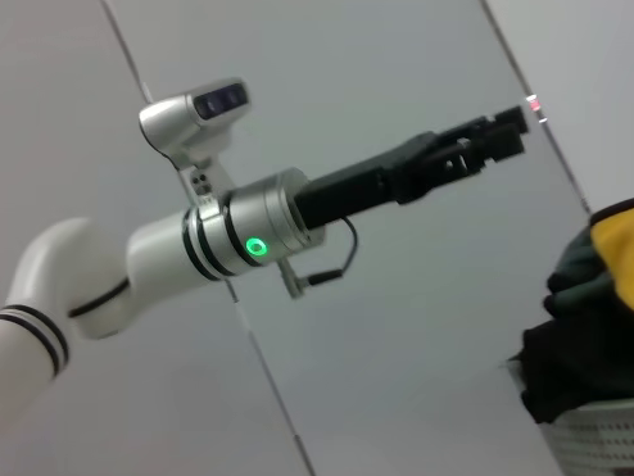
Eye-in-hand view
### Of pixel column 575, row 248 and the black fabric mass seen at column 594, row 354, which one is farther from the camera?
pixel column 575, row 248

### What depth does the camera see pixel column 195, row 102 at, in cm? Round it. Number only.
53

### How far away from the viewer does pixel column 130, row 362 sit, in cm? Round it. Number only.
75

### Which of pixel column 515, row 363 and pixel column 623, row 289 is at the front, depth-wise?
pixel column 623, row 289

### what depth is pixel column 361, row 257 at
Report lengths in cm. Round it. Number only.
80

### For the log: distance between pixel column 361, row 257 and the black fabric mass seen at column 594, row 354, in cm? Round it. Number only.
34

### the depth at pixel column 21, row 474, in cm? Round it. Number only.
71

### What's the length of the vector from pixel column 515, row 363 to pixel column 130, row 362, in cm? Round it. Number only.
37

